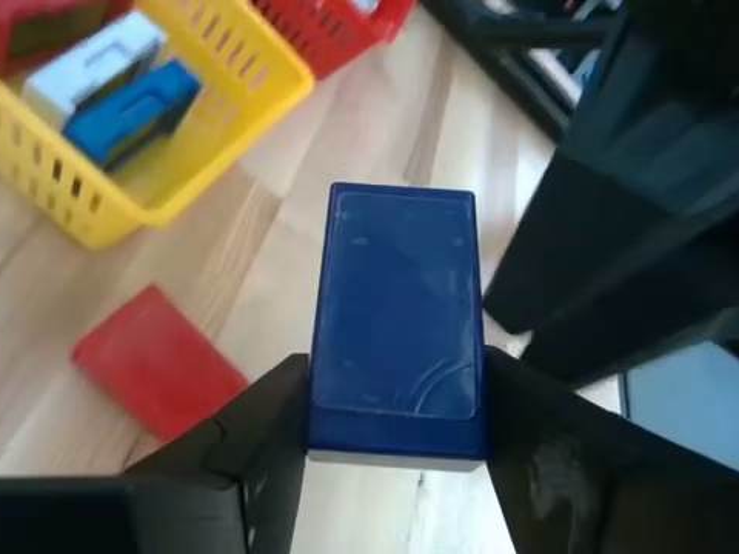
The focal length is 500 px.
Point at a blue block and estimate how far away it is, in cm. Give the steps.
Pixel: (396, 377)
Endpoints: (315, 318), (481, 324)
Size in the image = √((481 - 315)² + (324 - 318)²) = 166 px
Real size ≈ 3.4 cm
Depth = focal length × real size / size in the image = 500 × 3.4 / 166 = 10.2 cm
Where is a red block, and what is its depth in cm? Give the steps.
Pixel: (147, 354)
Endpoints: (122, 404), (198, 331)
Size in the image = √((198 - 122)² + (404 - 331)²) = 105 px
Real size ≈ 3.6 cm
Depth = focal length × real size / size in the image = 500 × 3.6 / 105 = 17.1 cm
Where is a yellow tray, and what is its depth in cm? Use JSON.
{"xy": [251, 71], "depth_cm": 21.5}
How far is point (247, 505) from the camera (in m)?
0.061
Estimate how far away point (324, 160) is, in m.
0.286
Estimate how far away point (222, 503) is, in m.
0.053
